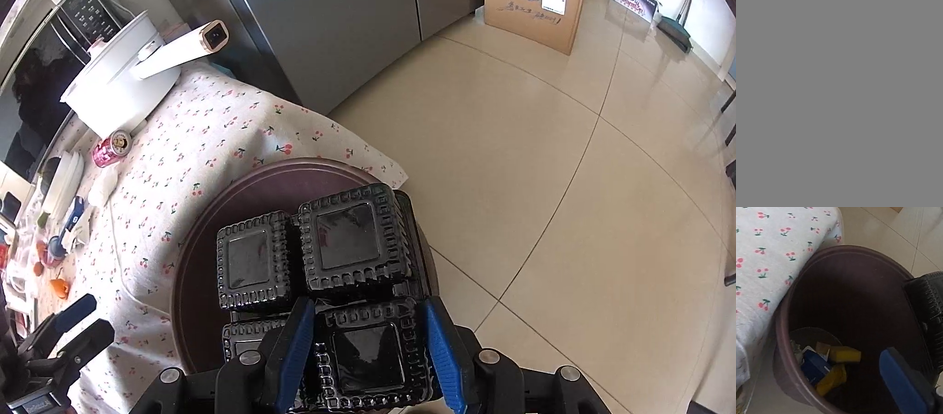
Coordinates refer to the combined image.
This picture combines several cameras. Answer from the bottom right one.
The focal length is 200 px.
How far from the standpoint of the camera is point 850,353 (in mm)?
477

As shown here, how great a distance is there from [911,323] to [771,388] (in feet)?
1.095

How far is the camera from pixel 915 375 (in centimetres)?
8.8

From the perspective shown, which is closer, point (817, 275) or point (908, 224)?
point (817, 275)

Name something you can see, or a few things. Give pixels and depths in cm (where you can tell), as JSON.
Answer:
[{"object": "blue box", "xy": [815, 366], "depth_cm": 41.2}, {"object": "dark brown trash bin", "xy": [794, 297]}]

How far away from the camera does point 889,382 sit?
3.97 inches

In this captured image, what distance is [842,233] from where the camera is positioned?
329 mm

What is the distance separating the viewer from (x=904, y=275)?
1.094 feet

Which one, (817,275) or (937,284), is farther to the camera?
(817,275)

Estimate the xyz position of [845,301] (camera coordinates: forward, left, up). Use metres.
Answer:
(0.410, -0.012, 0.017)

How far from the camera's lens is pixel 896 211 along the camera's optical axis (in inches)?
42.01

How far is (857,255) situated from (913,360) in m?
0.205

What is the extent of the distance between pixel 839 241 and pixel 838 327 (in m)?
0.237

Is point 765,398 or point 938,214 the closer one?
point 765,398

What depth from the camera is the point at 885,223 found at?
0.932 meters

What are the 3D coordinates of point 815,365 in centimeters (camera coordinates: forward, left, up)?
(41.2, 4.7, -11.6)

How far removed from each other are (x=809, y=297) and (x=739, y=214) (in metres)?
0.209

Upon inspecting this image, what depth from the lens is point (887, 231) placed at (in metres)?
0.904
